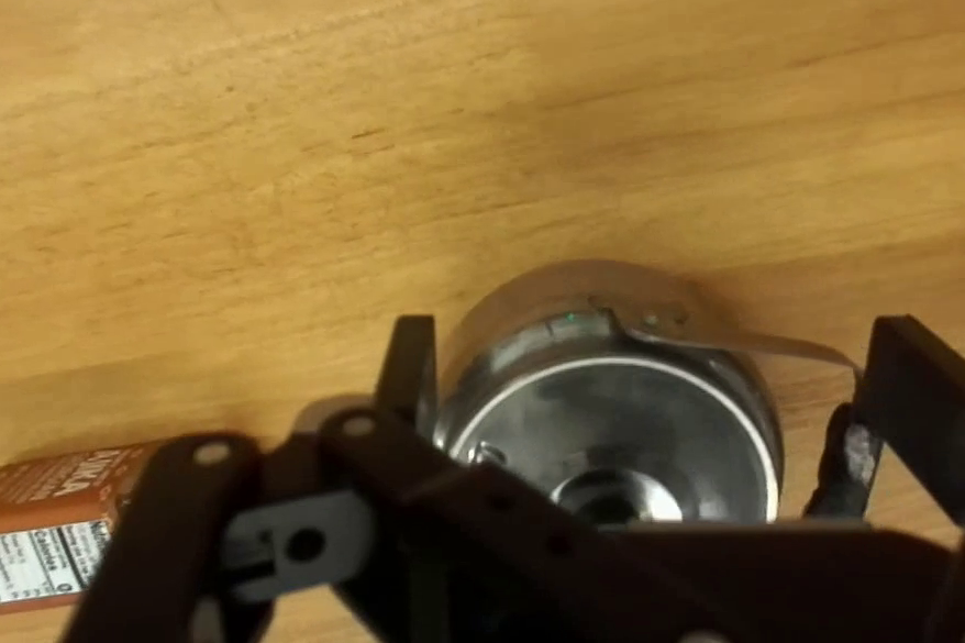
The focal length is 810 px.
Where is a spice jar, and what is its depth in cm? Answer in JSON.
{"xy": [25, 516], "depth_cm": 27.3}
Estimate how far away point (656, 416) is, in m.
0.221
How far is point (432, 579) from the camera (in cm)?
9.4
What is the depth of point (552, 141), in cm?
27.2
